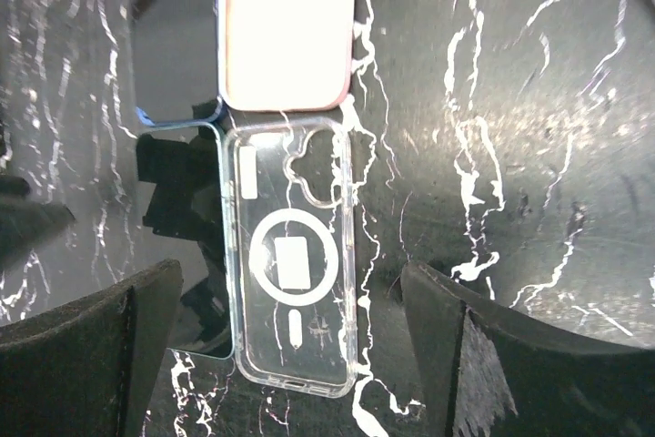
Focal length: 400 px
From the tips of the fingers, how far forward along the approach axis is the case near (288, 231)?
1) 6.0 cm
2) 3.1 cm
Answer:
1
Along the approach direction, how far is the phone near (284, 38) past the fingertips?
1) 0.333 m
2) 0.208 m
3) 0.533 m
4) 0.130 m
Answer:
4
